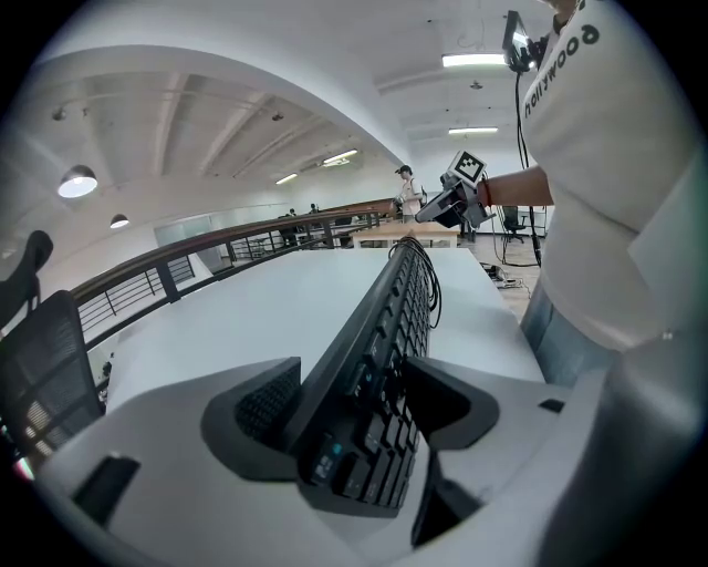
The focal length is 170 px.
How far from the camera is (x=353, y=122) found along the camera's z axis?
1.575 m

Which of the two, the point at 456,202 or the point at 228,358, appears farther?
the point at 456,202

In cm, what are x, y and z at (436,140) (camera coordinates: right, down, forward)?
(247.1, -409.3, 380.3)

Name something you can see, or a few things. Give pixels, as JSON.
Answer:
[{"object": "keyboard", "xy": [387, 321]}]

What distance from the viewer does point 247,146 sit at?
332.1cm

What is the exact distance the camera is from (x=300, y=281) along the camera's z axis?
0.528 meters

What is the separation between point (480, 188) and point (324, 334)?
17.35 inches

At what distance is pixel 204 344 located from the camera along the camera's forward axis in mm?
253

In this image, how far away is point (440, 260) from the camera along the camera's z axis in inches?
20.62

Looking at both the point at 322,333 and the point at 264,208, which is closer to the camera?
the point at 322,333

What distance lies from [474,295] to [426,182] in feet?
18.062

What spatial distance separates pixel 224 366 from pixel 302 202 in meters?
6.556

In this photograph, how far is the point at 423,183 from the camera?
4.522 m

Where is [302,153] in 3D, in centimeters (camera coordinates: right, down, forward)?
(-156.2, -389.8, 439.2)

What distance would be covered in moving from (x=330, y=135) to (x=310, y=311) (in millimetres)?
5193

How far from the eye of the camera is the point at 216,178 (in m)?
4.289

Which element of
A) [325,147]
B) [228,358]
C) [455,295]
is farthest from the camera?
[325,147]

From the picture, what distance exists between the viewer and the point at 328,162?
452.5 centimetres
